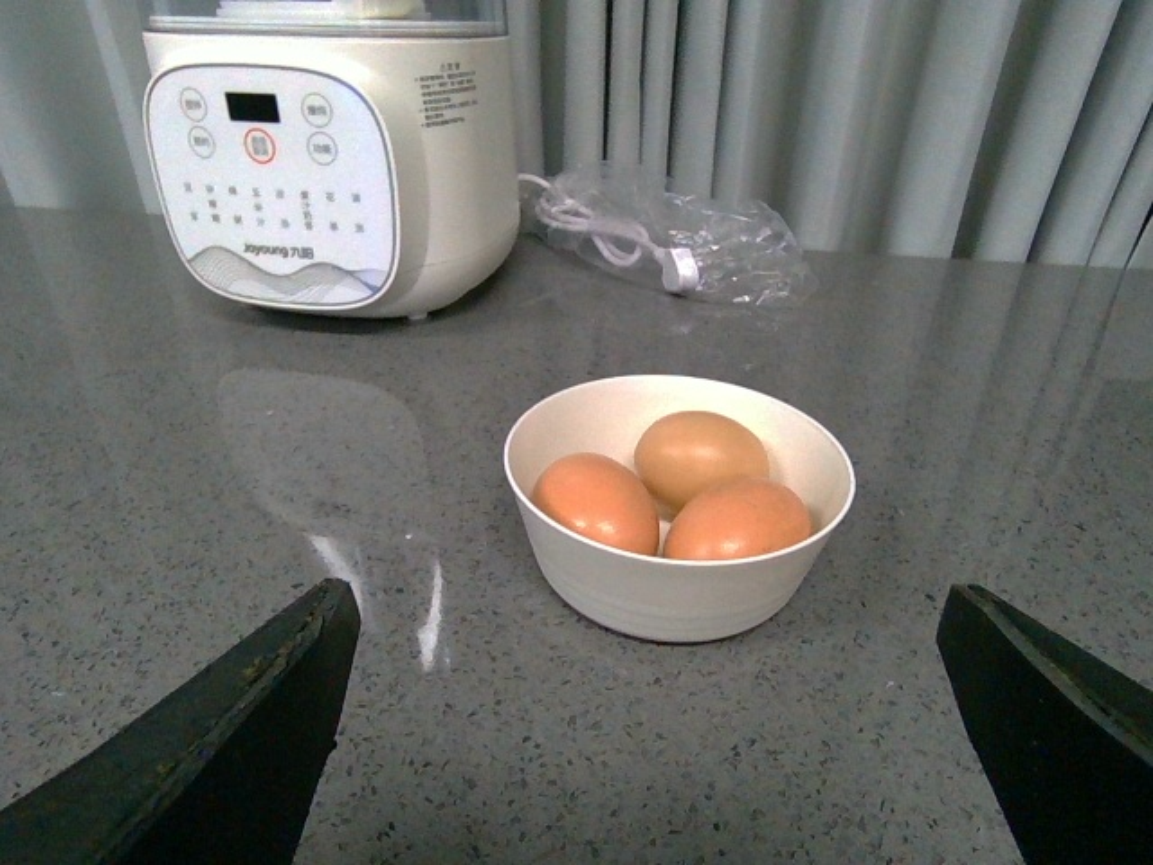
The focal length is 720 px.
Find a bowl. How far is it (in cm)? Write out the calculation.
Location: (642, 595)
Opposite edges: (519, 509), (847, 509)
Size in pixels = 847 − 519 = 328 px
Actual size ≈ 10.5 cm
Depth = focal length × actual size / size in pixels = 720 × 10.5 / 328 = 23.0 cm
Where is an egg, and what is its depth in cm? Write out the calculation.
Location: (586, 491)
Opposite edges: (544, 470), (658, 528)
Size in pixels = √((658 − 544)² + (528 − 470)²) = 128 px
Actual size ≈ 4.5 cm
Depth = focal length × actual size / size in pixels = 720 × 4.5 / 128 = 25.3 cm
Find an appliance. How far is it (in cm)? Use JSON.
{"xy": [334, 152], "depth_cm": 38.2}
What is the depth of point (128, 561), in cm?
26.7
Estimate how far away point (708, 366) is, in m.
0.426
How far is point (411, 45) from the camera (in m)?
0.376
